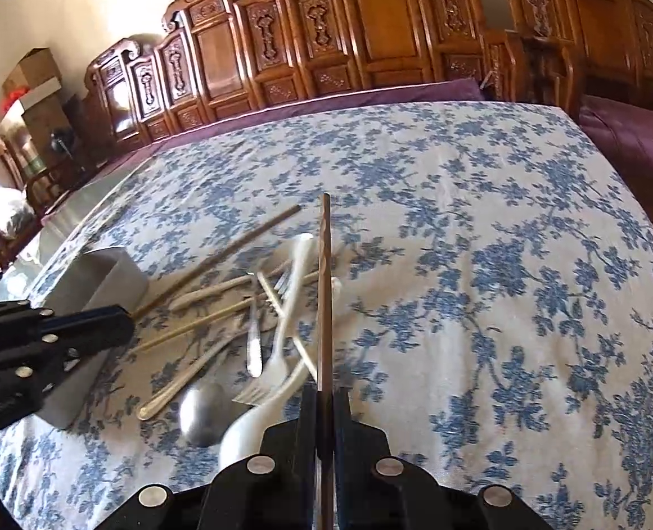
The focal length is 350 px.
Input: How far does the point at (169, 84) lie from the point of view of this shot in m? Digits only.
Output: 1.40
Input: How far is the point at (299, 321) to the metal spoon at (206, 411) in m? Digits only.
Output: 0.10
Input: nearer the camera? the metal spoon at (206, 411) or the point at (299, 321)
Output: metal spoon at (206, 411)
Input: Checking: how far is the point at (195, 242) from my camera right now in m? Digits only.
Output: 0.41
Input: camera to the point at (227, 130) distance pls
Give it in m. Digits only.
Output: 1.23
